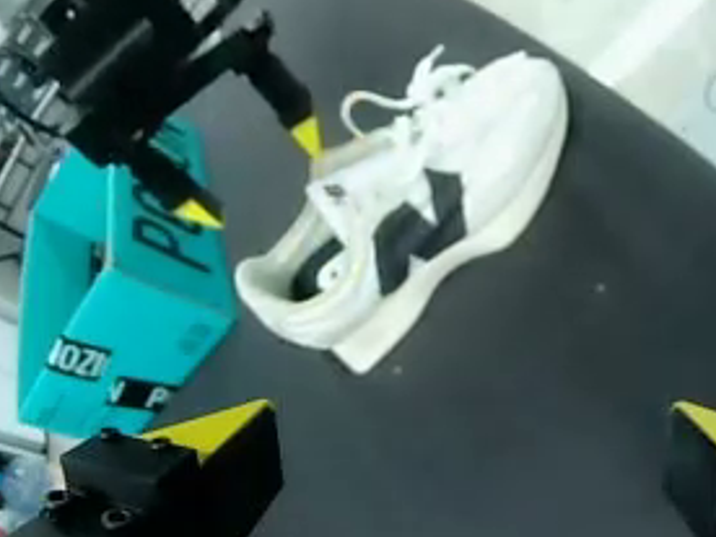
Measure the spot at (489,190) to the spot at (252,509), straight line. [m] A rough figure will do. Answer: About 0.30 m.
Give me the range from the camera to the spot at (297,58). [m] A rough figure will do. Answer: About 0.71 m.
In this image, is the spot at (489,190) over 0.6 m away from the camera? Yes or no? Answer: No.
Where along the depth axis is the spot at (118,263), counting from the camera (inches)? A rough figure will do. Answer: About 19 in.
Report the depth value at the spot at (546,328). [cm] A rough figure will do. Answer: About 35 cm.
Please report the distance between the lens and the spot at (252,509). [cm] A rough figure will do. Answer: About 10 cm.
